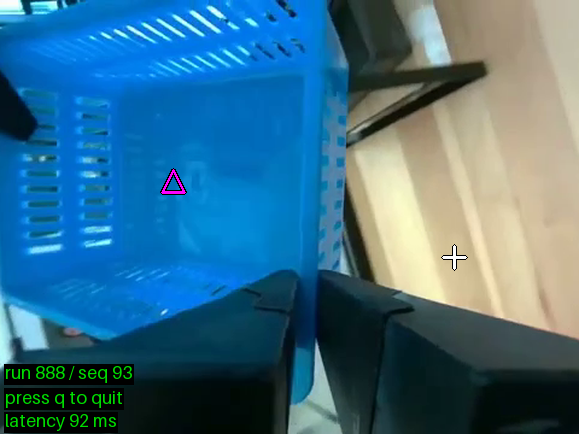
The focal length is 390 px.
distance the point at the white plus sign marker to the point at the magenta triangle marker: 275 millimetres
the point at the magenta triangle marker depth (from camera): 190 millimetres
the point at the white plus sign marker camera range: 363 millimetres
